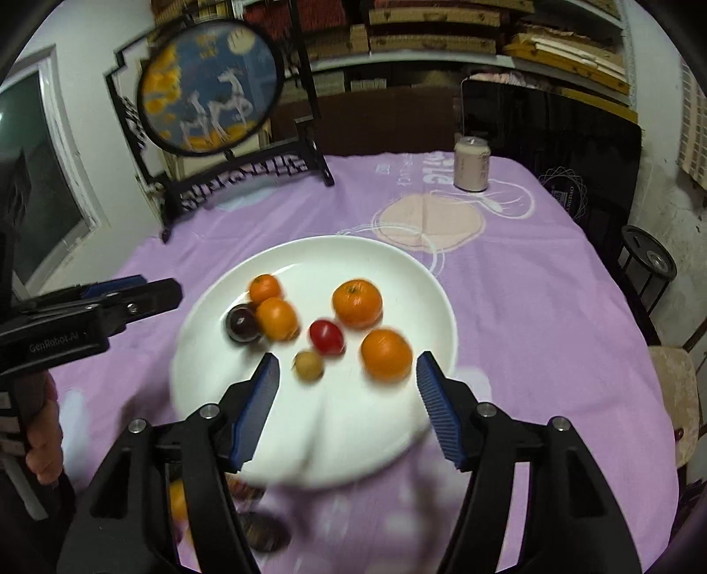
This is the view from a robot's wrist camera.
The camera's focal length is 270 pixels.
From the camera, the spot at pixel (x=356, y=289) is more distant than the spot at pixel (x=472, y=438) by 16.8 centimetres.
The photo places the spot at pixel (x=264, y=179) at a depth of 54.4 centimetres.
The spot at pixel (x=346, y=336) appears at a camera distance of 24.3 centimetres.
Of the spot at pixel (x=193, y=334) and the spot at pixel (x=476, y=432), the more remote from the camera is the spot at pixel (x=193, y=334).
Relative to the camera, the spot at pixel (x=379, y=72) sits at a depth of 89.8 centimetres.
